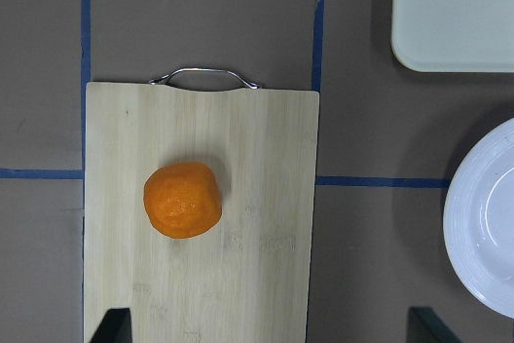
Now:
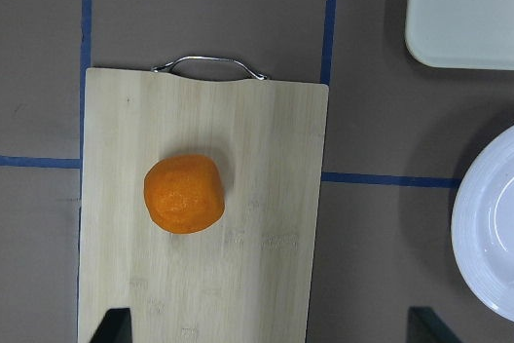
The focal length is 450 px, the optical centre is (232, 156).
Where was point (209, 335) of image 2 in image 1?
[211, 338]
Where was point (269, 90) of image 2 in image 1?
[262, 98]
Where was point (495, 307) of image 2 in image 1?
[490, 303]
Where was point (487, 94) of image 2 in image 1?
[473, 95]
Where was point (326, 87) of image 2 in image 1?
[317, 93]
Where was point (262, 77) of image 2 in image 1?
[255, 86]
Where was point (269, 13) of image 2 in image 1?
[260, 24]
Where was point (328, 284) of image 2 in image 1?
[326, 285]
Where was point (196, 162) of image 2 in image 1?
[193, 169]
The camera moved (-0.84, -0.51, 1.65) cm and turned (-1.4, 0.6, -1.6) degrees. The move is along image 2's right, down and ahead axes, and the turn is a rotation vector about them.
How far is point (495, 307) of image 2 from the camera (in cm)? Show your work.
Match in image 1: (490, 303)
Lens distortion: small
With the camera's turn undone = (490, 303) rotated by (1.4, -0.6, 1.6) degrees = (478, 297)
Parallax in x = 478 - 495 = -17 px
Pixels from centre = 478 - 232 = 246 px
Depth = (focal length * move right - pixels from centre * move ahead) / parallax = (450 * (-0.84) - 246 * 1.65) / (-17) = (-378 - 405.9) / (-17) = -783.9 / (-17) = 46.1 cm
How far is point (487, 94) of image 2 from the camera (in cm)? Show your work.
Match in image 1: (473, 95)
Lens distortion: small
With the camera's turn undone = (473, 95) rotated by (1.4, -0.6, 1.6) degrees = (470, 91)
Parallax in x = 470 - 487 = -17 px
Pixels from centre = 470 - 232 = 238 px
Depth = (focal length * move right - pixels from centre * move ahead) / parallax = (450 * (-0.84) - 238 * 1.65) / (-17) = (-378 - 392.7) / (-17) = -770.7 / (-17) = 45.3 cm
